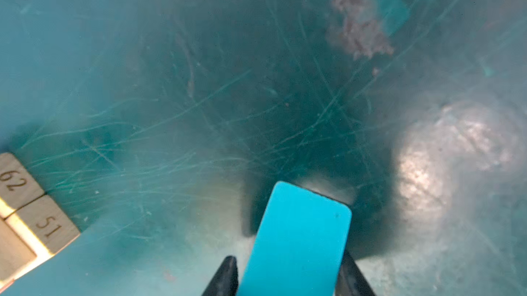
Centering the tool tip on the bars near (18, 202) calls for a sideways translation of 11.7 centimeters left.
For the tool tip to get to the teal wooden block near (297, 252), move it 0.7 centimeters right, 1.7 centimeters up and 0.7 centimeters back.
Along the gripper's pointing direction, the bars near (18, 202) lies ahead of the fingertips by 2.5 centimeters.
